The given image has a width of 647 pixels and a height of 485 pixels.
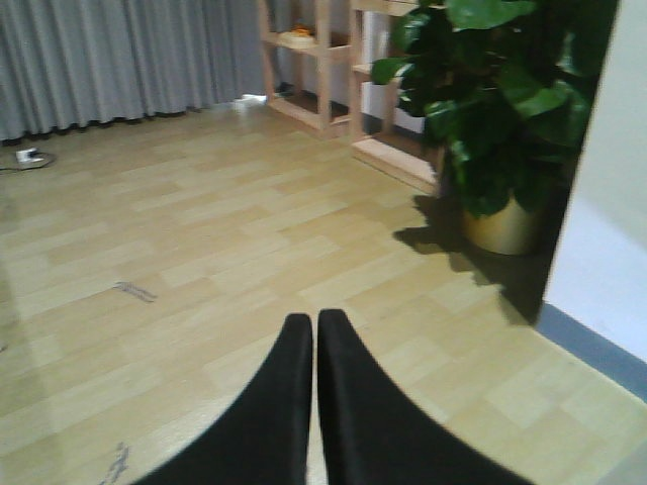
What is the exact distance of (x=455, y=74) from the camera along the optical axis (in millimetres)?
1636

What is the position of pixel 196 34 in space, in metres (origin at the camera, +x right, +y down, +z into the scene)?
(-0.729, -1.173, 3.148)

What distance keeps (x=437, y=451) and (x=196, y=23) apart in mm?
3386

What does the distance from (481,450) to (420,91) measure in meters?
1.128

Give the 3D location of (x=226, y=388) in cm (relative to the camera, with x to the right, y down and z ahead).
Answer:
(-22.3, 43.3, 129.9)

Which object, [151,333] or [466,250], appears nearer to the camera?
[151,333]

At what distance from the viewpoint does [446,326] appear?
1.515m

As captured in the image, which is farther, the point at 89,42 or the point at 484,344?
the point at 89,42

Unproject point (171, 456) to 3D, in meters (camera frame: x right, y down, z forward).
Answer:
(-0.317, 0.526, 1.128)

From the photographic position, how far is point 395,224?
2.052 metres

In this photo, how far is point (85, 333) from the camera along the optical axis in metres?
1.479

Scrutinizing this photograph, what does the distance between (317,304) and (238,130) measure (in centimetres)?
173.8

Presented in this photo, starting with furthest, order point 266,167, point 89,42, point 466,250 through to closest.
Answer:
point 89,42 → point 266,167 → point 466,250

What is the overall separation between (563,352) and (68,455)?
1.296 m

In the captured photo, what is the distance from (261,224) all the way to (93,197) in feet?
2.684

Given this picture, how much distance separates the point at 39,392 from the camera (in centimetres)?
128.4

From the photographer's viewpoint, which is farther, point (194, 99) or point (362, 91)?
point (194, 99)

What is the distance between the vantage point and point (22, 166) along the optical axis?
2577 millimetres

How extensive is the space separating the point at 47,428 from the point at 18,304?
0.562m

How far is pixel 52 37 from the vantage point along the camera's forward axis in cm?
274.8

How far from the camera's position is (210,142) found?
2.878 m

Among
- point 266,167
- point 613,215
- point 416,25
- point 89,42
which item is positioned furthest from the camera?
point 89,42

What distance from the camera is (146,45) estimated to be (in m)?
3.027
